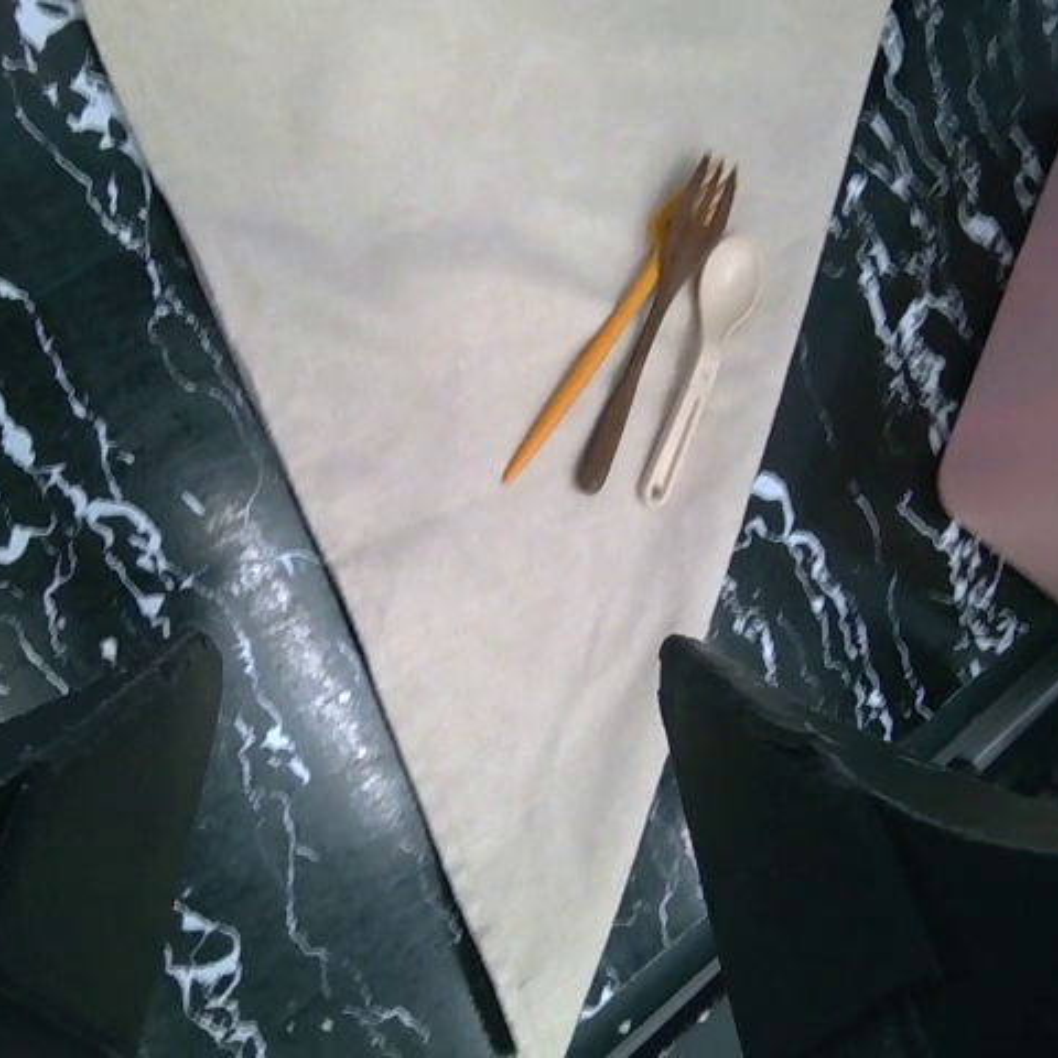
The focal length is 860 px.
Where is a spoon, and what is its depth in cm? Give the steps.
Location: (728, 285)
Endpoints: (667, 497), (742, 239)
Size in pixels = sqrt((742 - 667)**2 + (497 - 239)**2) = 269 px
True size ~ 12.8 cm
Distance from the camera = focal length * true size / size in pixels = 860 * 12.8 / 269 = 40.9 cm
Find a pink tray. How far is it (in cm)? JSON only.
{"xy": [1041, 483], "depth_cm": 42.0}
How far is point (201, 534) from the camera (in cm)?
31.6
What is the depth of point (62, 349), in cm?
29.5
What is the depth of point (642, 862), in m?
0.41
